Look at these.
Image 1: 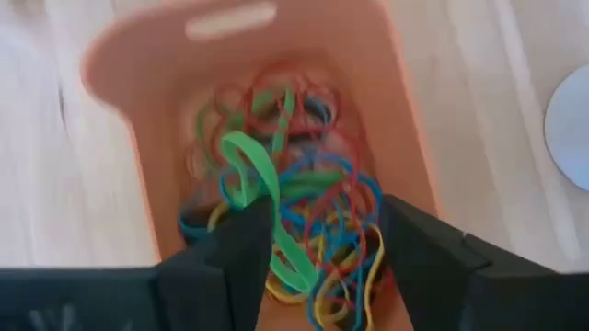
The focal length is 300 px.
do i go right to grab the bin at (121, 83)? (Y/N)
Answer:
N
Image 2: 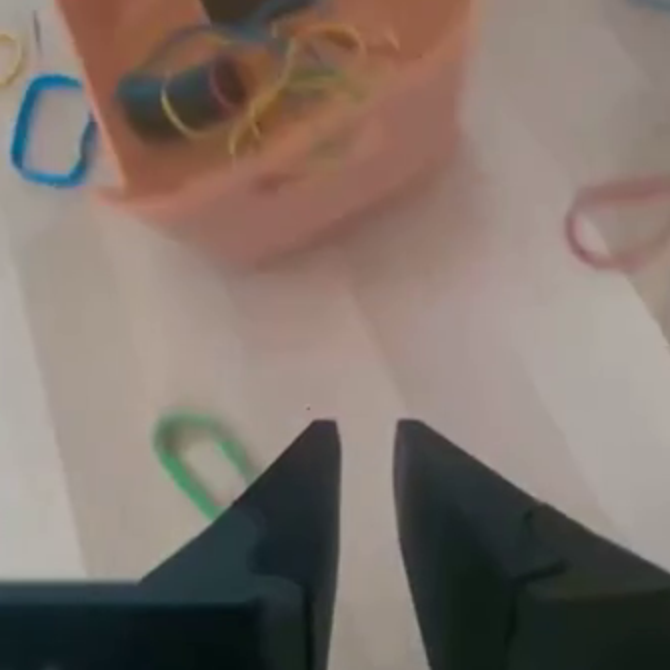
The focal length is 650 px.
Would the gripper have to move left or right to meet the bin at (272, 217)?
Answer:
Left
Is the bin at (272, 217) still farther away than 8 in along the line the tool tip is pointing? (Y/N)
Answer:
N
